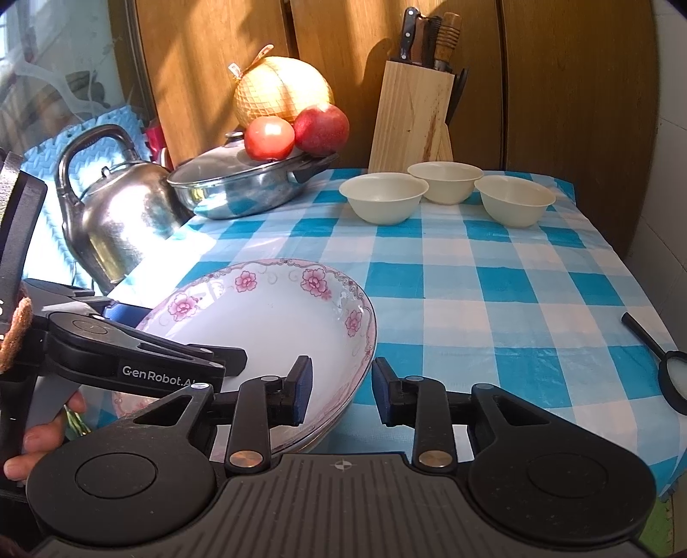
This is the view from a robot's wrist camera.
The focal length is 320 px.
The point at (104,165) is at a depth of 45 centimeters.
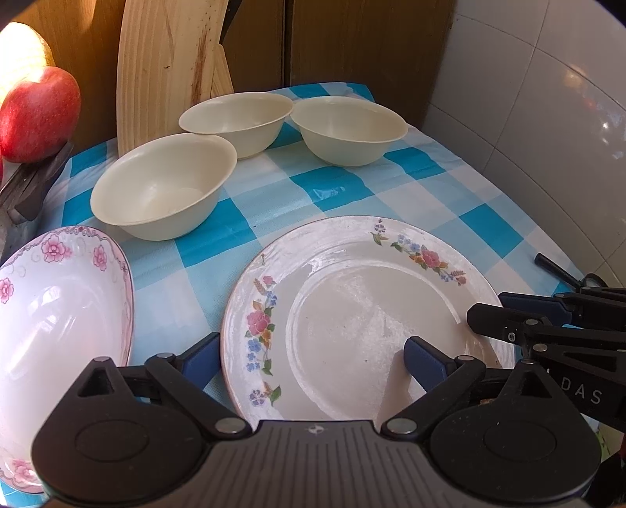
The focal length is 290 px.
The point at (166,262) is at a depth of 19 centimeters.
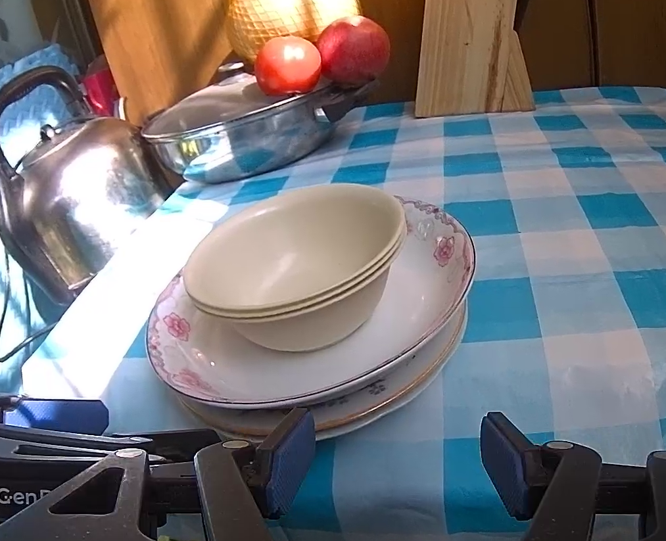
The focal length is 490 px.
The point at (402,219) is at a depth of 23 centimeters.
